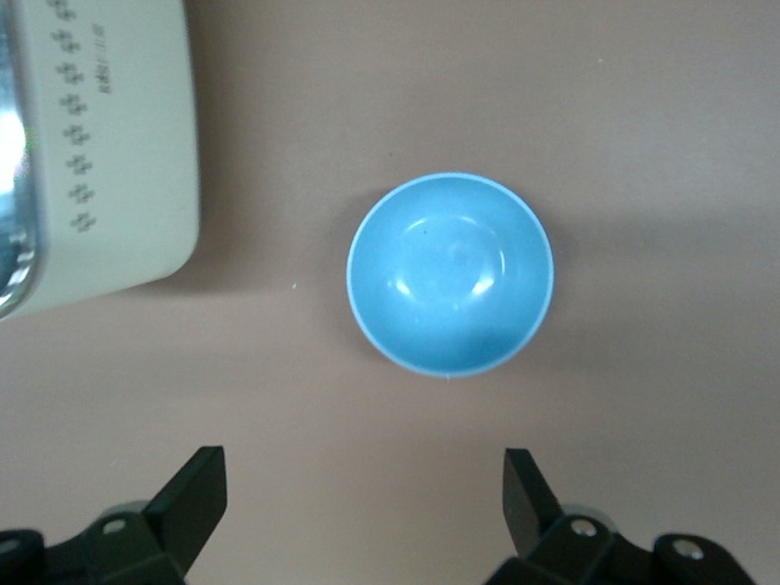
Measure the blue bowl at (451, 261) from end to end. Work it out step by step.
True span ≈ 13.6 cm
Opposite edges: (346, 274), (552, 274)
Apparent span = 552 - 346 = 206 px
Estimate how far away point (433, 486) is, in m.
0.396
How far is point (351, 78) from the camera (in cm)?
34.0
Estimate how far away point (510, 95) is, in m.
0.338
